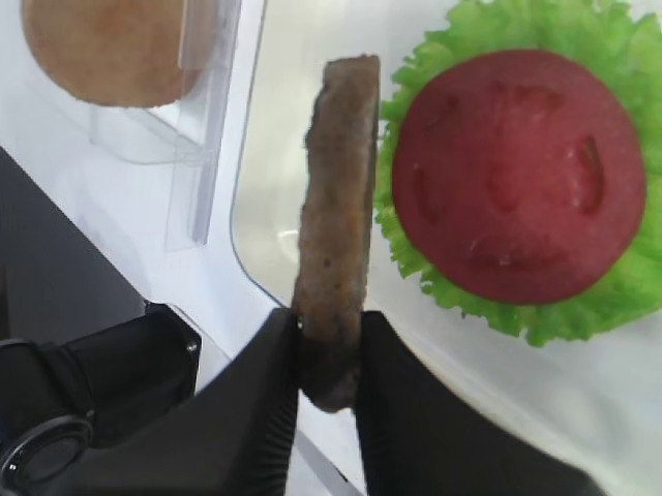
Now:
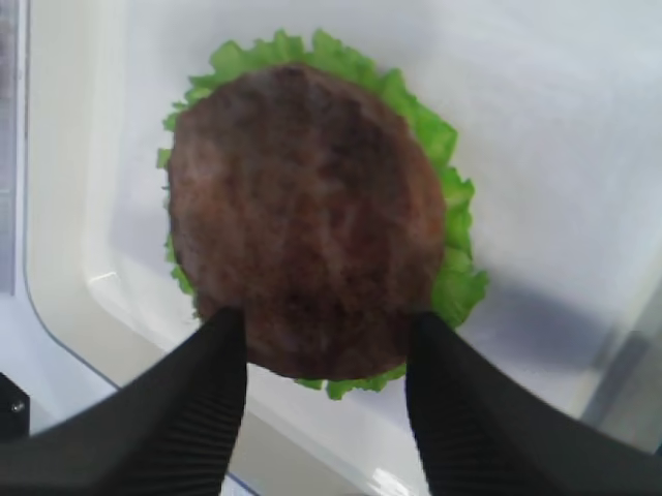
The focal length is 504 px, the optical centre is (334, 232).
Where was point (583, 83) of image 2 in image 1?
out of view
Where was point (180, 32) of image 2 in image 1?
out of view
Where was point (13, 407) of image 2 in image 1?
[188, 347]
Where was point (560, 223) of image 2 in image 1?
out of view
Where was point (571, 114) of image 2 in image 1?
out of view
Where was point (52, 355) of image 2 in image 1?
[233, 300]
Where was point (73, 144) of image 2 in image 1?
[284, 106]
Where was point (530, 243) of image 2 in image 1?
out of view
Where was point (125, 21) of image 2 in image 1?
out of view
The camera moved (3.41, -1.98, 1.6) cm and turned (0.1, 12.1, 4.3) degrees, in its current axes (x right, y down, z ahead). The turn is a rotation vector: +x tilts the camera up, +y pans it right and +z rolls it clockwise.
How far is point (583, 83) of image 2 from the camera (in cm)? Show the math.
Same point in image 1: out of view, so can't triangulate
Estimated depth ≈ 13.1 cm
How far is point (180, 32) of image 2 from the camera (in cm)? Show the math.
Same point in image 1: out of view, so can't triangulate
Estimated depth ≈ 19.2 cm
